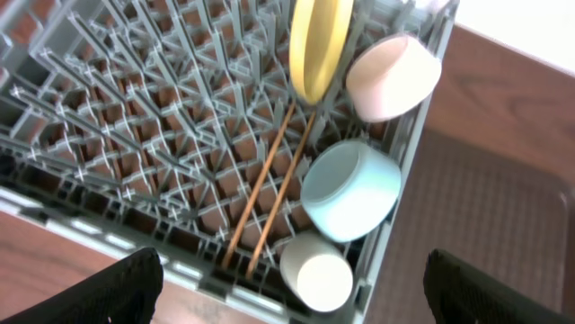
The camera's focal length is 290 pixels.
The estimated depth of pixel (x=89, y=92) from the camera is 40.2 cm.
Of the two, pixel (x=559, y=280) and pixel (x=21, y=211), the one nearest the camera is pixel (x=21, y=211).
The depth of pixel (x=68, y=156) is 38.3 cm.
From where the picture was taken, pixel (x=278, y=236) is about 38.7 cm away.
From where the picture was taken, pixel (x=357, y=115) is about 42.3 cm away.
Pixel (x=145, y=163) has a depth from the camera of 38.8 cm.
